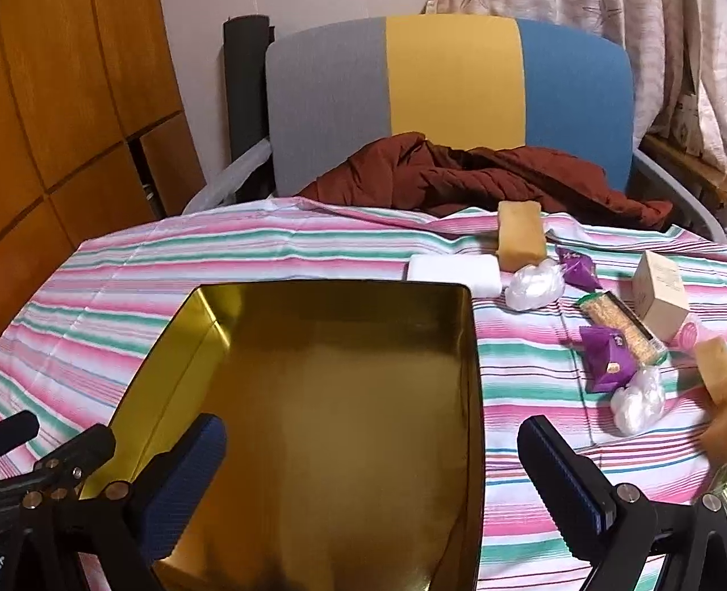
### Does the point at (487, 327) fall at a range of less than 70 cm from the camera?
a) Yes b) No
a)

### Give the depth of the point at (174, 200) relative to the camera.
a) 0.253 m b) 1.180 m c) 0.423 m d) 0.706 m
b)

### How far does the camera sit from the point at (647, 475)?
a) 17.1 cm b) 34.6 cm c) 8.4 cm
a)

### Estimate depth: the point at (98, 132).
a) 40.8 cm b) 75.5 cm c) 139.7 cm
b)

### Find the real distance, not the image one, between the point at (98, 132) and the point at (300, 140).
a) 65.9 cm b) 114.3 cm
a)

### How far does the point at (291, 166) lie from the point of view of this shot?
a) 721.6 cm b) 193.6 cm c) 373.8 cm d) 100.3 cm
d)

